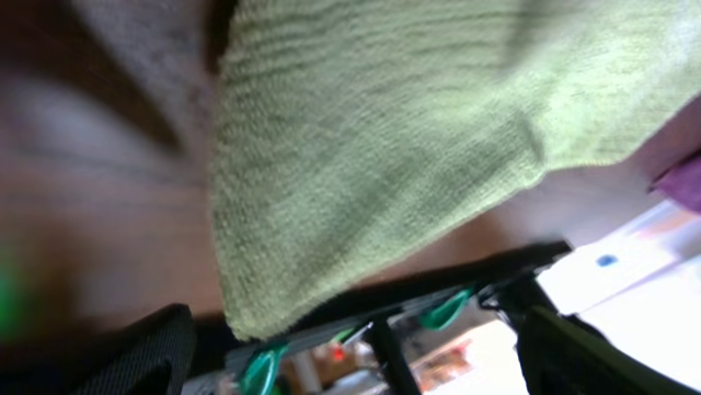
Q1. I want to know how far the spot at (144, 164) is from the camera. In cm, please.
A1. 9.8cm

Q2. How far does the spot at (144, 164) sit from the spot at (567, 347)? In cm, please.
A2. 11.3cm

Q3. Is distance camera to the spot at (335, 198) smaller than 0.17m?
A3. yes

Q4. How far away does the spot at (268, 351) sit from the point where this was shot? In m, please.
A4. 0.234m

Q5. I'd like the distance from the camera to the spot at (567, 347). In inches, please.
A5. 2.9in

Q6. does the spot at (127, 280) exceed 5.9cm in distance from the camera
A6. yes

